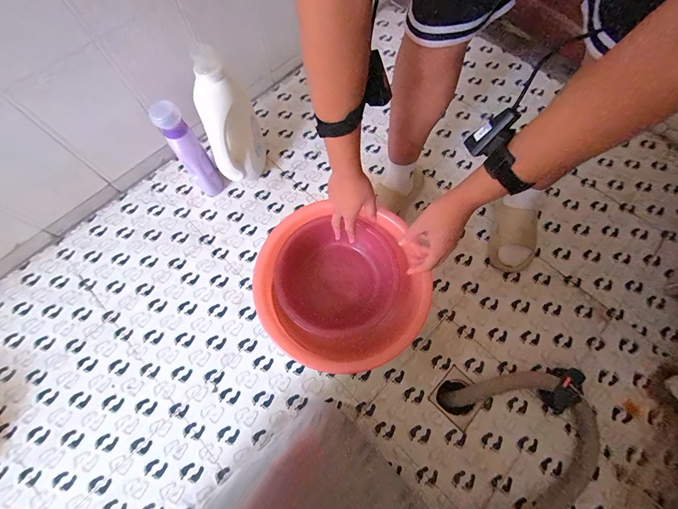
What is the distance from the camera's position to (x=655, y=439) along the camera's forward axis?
657 millimetres

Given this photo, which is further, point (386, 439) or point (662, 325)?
point (662, 325)

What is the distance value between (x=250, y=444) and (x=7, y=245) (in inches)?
29.73

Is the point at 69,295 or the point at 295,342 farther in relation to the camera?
the point at 69,295

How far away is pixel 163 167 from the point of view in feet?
2.94

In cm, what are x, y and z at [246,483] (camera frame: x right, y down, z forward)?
(-19.0, 47.1, 63.1)

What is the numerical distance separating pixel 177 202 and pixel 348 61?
69.3 cm

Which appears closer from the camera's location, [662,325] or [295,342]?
[295,342]

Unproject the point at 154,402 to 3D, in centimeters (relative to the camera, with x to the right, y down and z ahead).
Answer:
(-41.1, 33.0, 68.4)

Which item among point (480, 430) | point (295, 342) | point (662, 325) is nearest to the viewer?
point (295, 342)

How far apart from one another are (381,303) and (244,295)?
36.2 cm

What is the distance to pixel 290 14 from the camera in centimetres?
91.5

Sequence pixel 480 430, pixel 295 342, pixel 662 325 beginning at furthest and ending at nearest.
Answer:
1. pixel 662 325
2. pixel 480 430
3. pixel 295 342

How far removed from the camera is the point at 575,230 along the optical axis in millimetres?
835

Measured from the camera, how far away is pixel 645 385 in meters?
0.70

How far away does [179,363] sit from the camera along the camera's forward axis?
2.348ft

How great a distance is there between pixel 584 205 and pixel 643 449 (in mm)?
587

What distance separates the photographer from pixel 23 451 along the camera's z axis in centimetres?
64.2

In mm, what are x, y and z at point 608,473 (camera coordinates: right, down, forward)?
(563, 458, 640)

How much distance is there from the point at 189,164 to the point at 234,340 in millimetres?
447

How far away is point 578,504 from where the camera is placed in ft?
2.04

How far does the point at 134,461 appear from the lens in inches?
25.29

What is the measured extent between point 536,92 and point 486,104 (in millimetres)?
154
